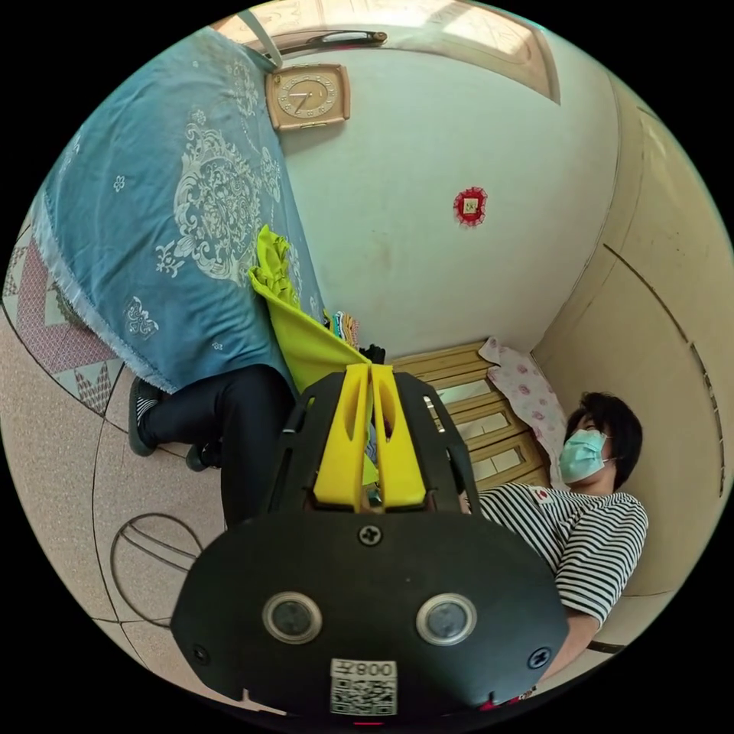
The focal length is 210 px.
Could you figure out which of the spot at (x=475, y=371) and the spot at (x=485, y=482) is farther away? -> spot at (x=475, y=371)
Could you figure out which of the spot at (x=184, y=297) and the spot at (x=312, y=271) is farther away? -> spot at (x=312, y=271)
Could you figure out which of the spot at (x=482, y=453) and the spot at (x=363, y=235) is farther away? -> spot at (x=482, y=453)
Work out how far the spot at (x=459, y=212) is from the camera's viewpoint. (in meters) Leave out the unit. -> 1.49
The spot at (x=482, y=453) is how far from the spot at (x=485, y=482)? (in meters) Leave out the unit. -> 0.35
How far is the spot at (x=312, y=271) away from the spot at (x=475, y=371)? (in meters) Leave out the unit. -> 2.41
